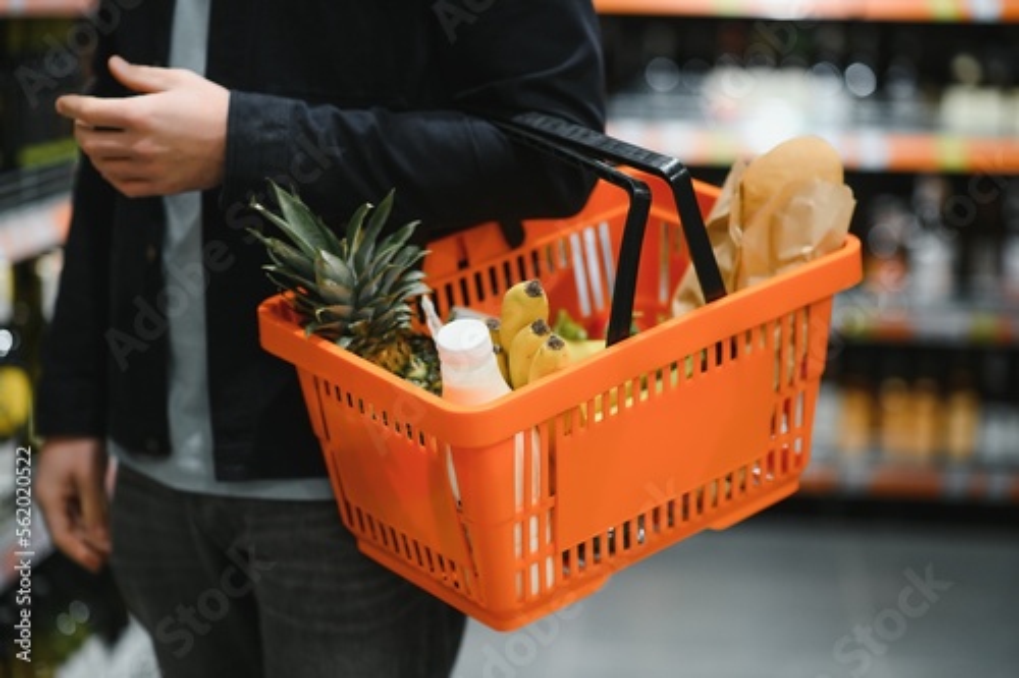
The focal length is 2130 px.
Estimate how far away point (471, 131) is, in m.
1.822
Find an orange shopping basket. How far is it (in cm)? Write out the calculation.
Location: (585, 418)
Edge pixels: (349, 524), (859, 247)
Size in the image = √((859 − 349)² + (524 − 247)²) = 580 px
Actual size ≈ 48.4 cm
Depth = focal length × actual size ÷ size in the image = 2130 × 48.4 ÷ 580 = 177.7 cm
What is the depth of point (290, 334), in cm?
179.3
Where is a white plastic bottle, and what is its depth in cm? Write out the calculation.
Location: (484, 387)
Edge pixels: (455, 320), (539, 585)
Size in the image = √((539 − 455)² + (585 − 320)²) = 278 px
Actual size ≈ 21.9 cm
Depth = focal length × actual size ÷ size in the image = 2130 × 21.9 ÷ 278 = 167.8 cm
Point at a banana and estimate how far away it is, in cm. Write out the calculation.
Location: (522, 310)
Edge pixels: (504, 347), (539, 281)
Size in the image = √((539 − 504)² + (347 − 281)²) = 75 px
Actual size ≈ 6.2 cm
Depth = focal length × actual size ÷ size in the image = 2130 × 6.2 ÷ 75 = 176.1 cm
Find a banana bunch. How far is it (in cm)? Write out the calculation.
Location: (534, 336)
Edge pixels: (500, 312), (575, 361)
Size in the image = √((575 − 500)² + (361 − 312)²) = 90 px
Actual size ≈ 7.5 cm
Depth = focal length × actual size ÷ size in the image = 2130 × 7.5 ÷ 90 = 177.5 cm
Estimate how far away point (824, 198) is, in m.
1.891
